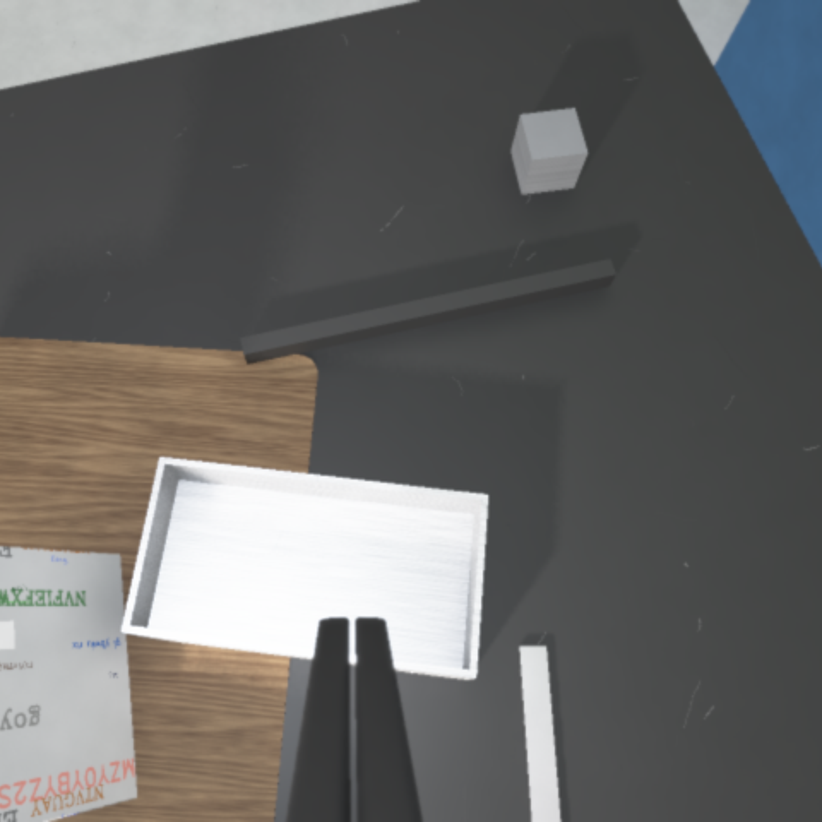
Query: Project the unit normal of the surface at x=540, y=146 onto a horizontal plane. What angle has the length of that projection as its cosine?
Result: 89 degrees
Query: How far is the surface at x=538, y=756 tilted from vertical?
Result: 90 degrees
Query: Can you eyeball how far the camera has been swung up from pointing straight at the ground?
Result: 21 degrees
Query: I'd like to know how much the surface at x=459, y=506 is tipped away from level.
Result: 88 degrees
